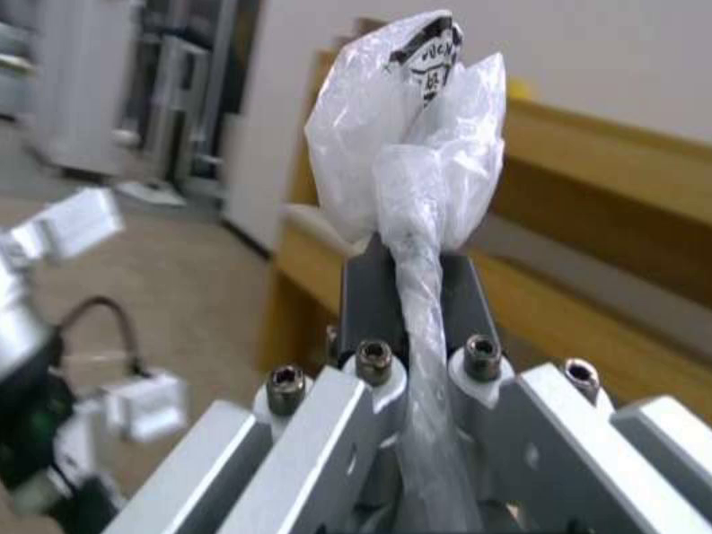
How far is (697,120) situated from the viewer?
1084mm

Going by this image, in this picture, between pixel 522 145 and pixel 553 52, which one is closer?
pixel 522 145

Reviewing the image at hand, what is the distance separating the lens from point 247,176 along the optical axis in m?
2.328

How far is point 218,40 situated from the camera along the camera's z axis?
305.3 centimetres

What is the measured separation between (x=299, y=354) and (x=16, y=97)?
252.8cm

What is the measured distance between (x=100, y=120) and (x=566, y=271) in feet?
7.347

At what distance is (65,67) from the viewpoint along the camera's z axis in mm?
2085

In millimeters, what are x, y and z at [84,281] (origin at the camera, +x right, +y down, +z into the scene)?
(-889, 35, 1438)

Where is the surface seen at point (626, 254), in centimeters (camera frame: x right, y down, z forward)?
(70.3, -2.5, 112.6)

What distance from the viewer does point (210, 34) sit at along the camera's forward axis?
10.248ft

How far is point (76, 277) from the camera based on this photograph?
144.3cm

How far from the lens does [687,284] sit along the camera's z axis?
103.4 centimetres

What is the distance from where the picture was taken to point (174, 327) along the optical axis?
4.585 ft

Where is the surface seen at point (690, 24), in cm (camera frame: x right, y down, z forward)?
(85.5, -46.4, 108.7)

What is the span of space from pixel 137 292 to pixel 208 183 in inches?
65.31

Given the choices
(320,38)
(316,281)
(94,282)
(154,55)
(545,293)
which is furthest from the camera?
(154,55)

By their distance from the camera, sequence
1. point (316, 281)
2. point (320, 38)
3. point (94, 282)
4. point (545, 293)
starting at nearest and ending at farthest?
1. point (545, 293)
2. point (316, 281)
3. point (94, 282)
4. point (320, 38)

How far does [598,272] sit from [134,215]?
1.958 m

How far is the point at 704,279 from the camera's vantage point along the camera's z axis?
1002mm

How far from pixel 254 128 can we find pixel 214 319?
1040 millimetres

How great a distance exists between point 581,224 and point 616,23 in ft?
1.441

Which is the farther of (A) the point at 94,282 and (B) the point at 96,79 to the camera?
(B) the point at 96,79

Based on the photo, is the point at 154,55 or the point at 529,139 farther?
the point at 154,55
